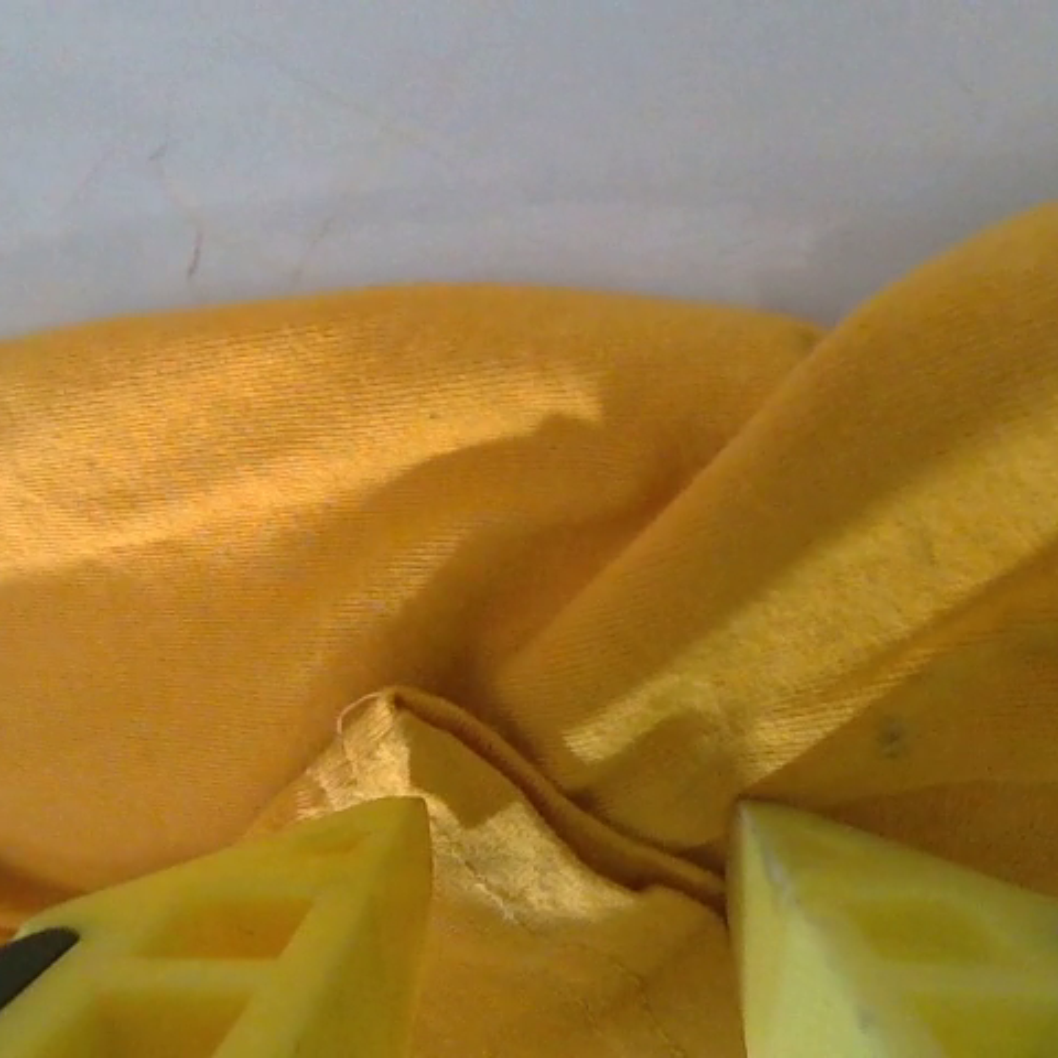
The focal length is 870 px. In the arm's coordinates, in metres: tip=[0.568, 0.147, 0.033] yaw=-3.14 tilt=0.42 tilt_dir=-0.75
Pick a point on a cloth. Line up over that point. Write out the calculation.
Cloth: at (578, 571)
Where the gripper would land: (579, 838)
Offset right in the image ≈ 0.000 m
Offset up in the image ≈ 0.030 m
Image right, in the arm's axes = (cos(yaw), sin(yaw)) = (cos(-3.14), sin(-3.14)) = (-1.000, -0.002)
Image up, in the arm's axes = (-sin(yaw), cos(yaw)) = (0.002, -1.000)
Move = offset right * image right + offset up * image up = 0.000 * (-1.000, -0.002) + 0.030 * (0.002, -1.000) = (0.000, -0.030) m
Goal = tip + move = (0.568, 0.147) + (0.000, -0.030) = (0.568, 0.117) m
Length of the move = sqrt(0.000^2 + (-0.030)^2) = 0.030 m
Already lined up (within 0.02 m)? 0.030 >= 0.02, so no
